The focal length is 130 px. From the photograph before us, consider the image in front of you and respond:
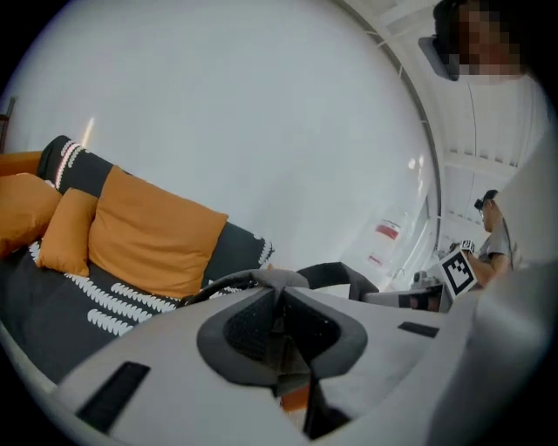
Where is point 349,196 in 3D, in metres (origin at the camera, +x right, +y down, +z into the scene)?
(0.500, -0.183, 0.849)

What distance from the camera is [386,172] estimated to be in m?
0.90

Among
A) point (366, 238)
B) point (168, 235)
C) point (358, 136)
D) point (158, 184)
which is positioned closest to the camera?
point (168, 235)

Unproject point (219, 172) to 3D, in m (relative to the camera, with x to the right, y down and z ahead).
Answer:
(-0.272, -0.231, 0.563)

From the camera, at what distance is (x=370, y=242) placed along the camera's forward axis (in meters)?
0.89

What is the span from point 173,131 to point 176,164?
0.15m

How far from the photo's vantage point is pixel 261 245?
703 mm

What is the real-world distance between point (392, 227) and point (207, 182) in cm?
118.5

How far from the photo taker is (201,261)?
465 mm

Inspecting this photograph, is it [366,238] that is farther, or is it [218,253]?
[366,238]

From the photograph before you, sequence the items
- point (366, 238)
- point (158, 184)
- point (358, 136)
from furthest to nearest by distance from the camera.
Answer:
point (366, 238)
point (358, 136)
point (158, 184)

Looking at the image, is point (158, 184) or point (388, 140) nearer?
point (158, 184)

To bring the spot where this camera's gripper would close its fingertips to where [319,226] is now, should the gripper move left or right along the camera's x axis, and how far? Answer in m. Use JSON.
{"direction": "right", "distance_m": 0.271}

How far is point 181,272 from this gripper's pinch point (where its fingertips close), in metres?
0.49

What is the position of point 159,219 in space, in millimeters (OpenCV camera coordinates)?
(-432, -9, 385)

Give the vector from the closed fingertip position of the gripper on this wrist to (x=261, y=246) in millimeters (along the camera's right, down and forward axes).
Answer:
(-98, 79, 589)

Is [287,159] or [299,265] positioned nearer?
[287,159]

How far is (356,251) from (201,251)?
1064 mm

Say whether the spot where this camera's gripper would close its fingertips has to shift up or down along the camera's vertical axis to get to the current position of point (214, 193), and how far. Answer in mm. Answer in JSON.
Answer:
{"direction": "up", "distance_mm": 191}

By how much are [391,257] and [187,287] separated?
1193 millimetres

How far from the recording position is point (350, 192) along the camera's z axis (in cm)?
84.1

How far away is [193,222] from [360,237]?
1.16 m

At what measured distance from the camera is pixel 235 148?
1.795 feet

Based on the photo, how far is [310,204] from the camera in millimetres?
777

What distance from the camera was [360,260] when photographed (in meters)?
0.89

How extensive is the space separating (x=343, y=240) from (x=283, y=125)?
912 millimetres

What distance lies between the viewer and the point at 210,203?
0.59 meters
